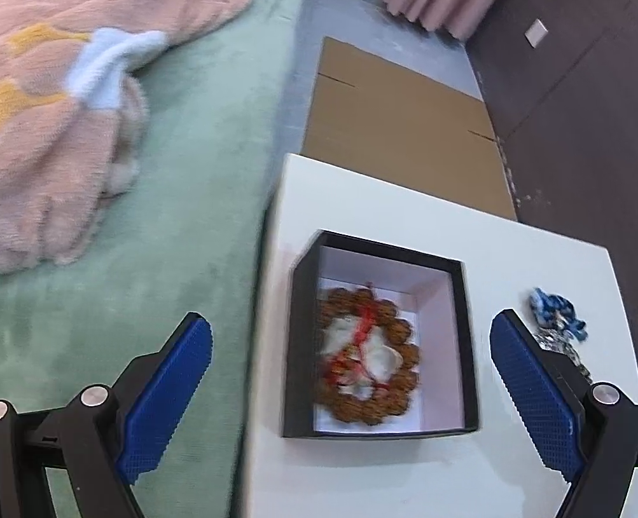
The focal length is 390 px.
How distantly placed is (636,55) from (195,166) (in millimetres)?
1111

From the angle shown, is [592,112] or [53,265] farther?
[592,112]

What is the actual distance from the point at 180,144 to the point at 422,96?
3.813 feet

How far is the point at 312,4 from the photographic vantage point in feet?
4.321

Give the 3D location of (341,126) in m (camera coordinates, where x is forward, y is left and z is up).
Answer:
(1.037, -0.061, 0.364)

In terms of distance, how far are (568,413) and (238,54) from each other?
422 millimetres

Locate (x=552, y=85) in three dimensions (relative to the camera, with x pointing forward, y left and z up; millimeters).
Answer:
(1010, -754, 546)

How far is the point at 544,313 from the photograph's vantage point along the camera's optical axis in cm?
32.3

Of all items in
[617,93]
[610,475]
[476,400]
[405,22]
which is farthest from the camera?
[405,22]

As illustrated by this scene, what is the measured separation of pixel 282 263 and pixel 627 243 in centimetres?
85.8

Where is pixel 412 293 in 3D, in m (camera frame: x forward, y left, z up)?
(0.295, -0.071, -0.027)

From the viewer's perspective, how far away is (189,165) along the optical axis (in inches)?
11.43

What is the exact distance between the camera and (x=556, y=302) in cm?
34.4

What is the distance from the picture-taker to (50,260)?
0.220 m

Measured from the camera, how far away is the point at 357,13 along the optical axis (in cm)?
139.6

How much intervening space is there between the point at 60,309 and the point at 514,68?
1533 mm

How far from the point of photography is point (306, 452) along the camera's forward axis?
22.5cm

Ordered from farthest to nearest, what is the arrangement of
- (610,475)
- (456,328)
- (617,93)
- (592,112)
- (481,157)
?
(481,157)
(592,112)
(617,93)
(456,328)
(610,475)

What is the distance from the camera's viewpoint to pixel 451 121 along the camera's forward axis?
1232 mm

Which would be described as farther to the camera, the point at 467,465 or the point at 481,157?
the point at 481,157

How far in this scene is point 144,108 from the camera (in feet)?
0.889

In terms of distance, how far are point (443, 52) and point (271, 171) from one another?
60.60 inches
